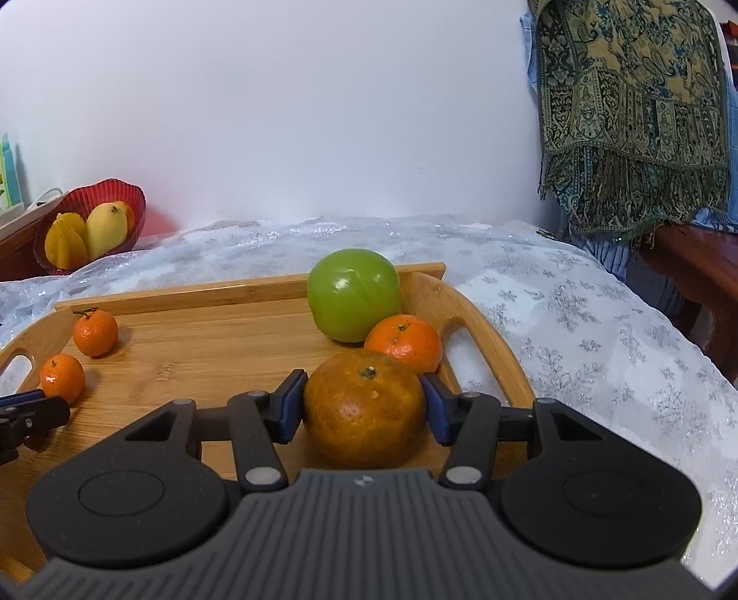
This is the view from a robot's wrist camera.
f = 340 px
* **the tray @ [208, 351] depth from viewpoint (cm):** 22
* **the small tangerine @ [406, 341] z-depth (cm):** 17
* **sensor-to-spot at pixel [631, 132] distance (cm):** 42
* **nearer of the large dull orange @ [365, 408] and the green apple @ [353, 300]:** large dull orange
